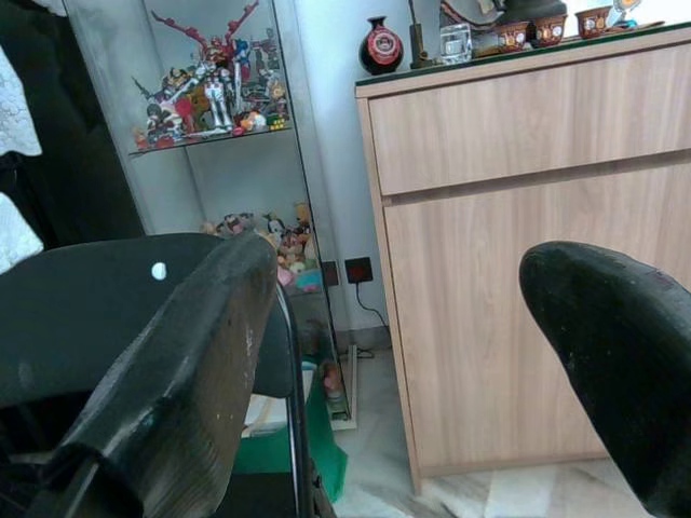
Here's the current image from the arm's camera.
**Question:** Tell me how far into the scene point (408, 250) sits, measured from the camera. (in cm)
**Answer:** 73.9cm

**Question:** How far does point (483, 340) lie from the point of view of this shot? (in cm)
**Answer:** 80.9cm

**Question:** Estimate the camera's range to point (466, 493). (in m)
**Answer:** 0.952m

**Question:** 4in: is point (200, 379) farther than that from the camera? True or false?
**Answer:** False

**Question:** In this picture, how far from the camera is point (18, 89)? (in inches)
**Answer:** 32.8in

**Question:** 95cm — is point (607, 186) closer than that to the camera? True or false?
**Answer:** True

